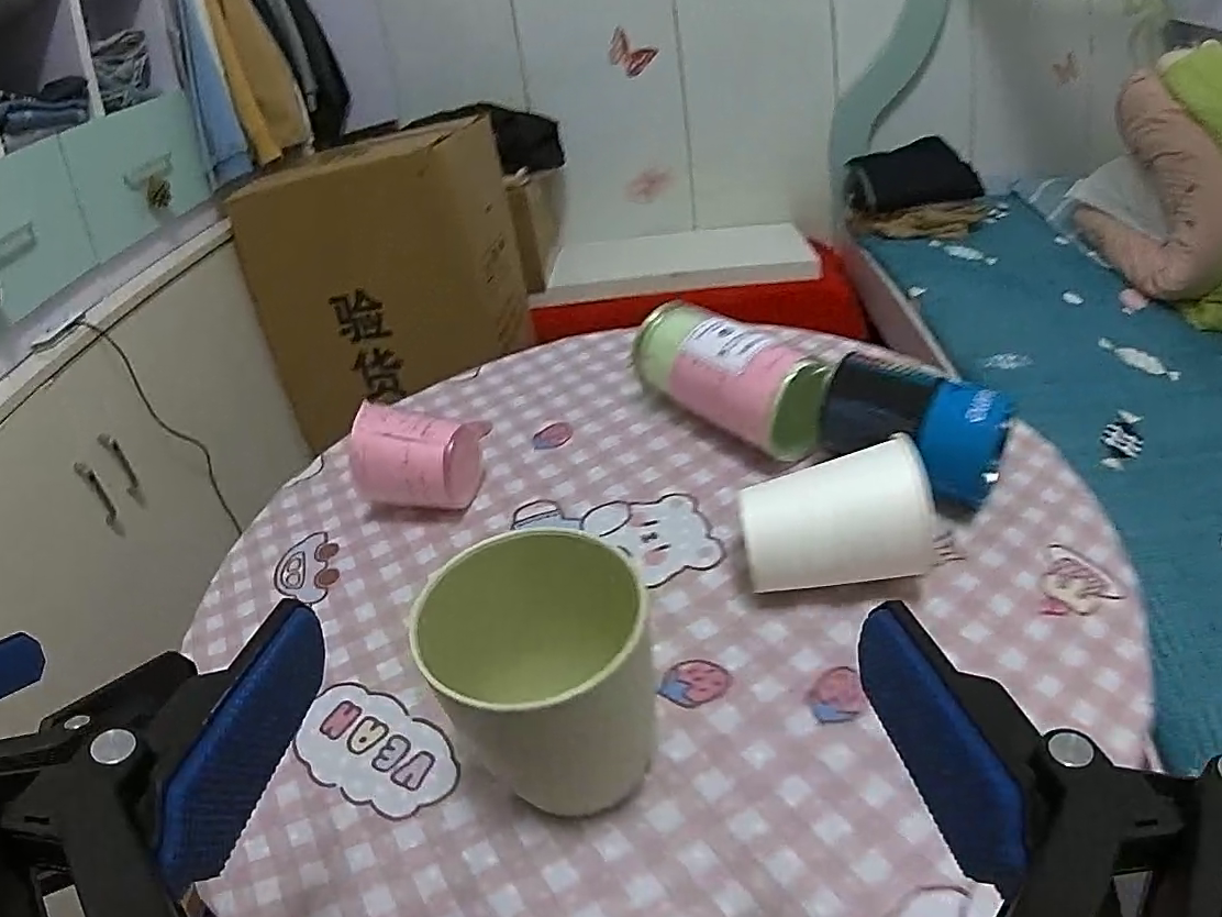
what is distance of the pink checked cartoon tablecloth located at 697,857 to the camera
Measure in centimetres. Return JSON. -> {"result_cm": 22.2}
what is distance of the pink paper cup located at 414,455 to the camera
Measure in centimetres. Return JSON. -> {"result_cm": 40.2}
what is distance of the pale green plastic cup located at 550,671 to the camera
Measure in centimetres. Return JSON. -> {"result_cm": 26.4}
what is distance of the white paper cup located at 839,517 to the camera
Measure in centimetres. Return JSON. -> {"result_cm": 29.5}
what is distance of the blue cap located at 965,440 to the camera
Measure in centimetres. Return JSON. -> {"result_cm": 32.2}
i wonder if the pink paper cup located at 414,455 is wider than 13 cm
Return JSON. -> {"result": false}
